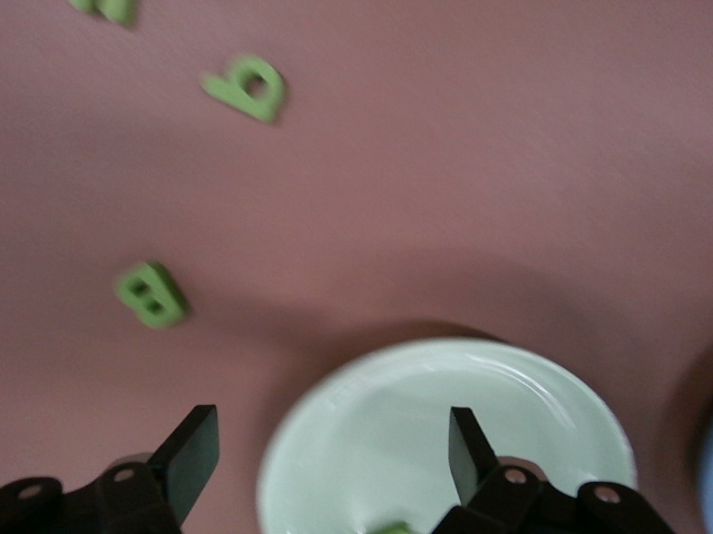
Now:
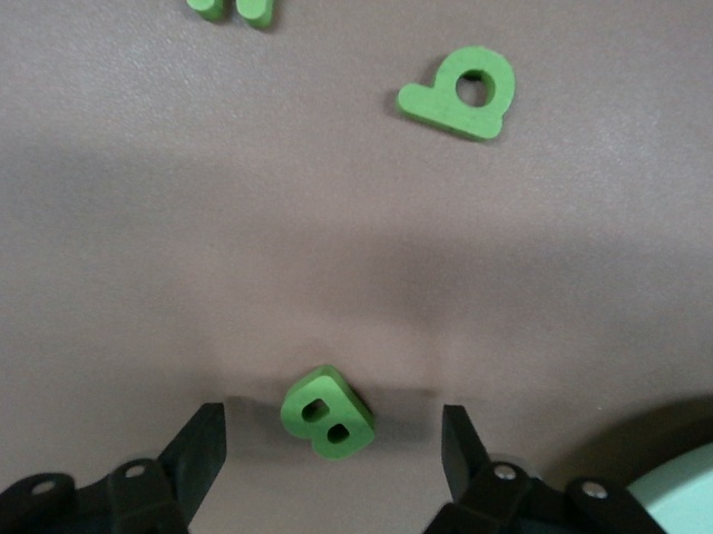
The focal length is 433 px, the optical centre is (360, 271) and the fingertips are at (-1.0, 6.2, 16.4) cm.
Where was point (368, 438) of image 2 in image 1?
[176, 315]
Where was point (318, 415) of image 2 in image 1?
[142, 292]
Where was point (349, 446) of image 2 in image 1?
[163, 319]
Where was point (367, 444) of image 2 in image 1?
[175, 319]
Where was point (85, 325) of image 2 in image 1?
out of view
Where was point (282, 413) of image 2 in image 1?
[117, 287]
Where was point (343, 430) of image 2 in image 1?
[160, 307]
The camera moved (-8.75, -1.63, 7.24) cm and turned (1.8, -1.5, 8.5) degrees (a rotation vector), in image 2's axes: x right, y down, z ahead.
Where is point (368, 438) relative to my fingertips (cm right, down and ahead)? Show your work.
Match in image 1: (176, 315)
Lens distortion: small
Corrected for the turn = (176, 315) rotated by (-1.8, 1.5, -8.5) degrees = (198, 354)
Disparity in x = 198 - 368 = -170 px
Pixels from centre = 198 - 360 = -162 px
Depth = (focal length · move right - pixels from centre · move ahead) / disparity = (433 · (-8.75) - (-162) · 7.24) / (-170) = (-3788.75 - (-1172.88)) / (-170) = -2615.87 / (-170) = 15.4 cm
Right of the camera = (x - centre x) · depth / focal length = (368 - 360) · 15.4 / 433 = 0.3 cm
Down from the camera = (y - centre y) · depth / focal length = (438 - 271) · 15.4 / 433 = 5.9 cm
Offset = (right, down, depth) - fingertips = (0.3, 5.9, 15.4) - (-1.0, 6.2, 16.4) = (1.3, -0.3, -1.0) cm
Would the fingertips close on that exact spot? yes
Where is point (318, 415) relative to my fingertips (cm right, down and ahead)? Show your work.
Match in image 1: (142, 292)
Lens distortion: small
Corrected for the turn = (142, 292) rotated by (-1.8, 1.5, -8.5) degrees = (162, 336)
Disparity in x = 162 - 318 = -156 px
Pixels from centre = 162 - 360 = -198 px
Depth = (focal length · move right - pixels from centre · move ahead) / disparity = (433 · (-8.75) - (-198) · 7.24) / (-156) = (-3788.75 - (-1433.52)) / (-156) = -2355.23 / (-156) = 15.1 cm
Right of the camera = (x - centre x) · depth / focal length = (318 - 360) · 15.1 / 433 = -1.5 cm
Down from the camera = (y - centre y) · depth / focal length = (415 - 271) · 15.1 / 433 = 5.0 cm
Offset = (right, down, depth) - fingertips = (-1.5, 5.0, 15.1) - (-1.0, 6.2, 16.4) = (-0.5, -1.2, -1.3) cm
Would the fingertips close on that exact spot? maybe
